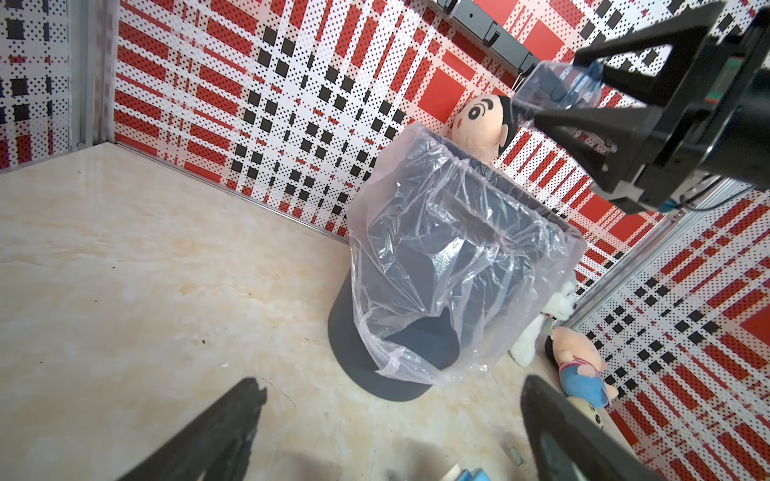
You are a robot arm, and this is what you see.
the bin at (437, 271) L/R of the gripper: Right
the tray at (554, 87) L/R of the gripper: Right
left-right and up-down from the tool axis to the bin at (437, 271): Right 44 millimetres, then down 47 millimetres
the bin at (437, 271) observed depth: 243 millimetres
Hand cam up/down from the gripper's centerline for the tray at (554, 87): Up
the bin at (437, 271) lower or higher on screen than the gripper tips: Higher
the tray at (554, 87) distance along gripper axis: 184 millimetres
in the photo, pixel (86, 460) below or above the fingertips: Below
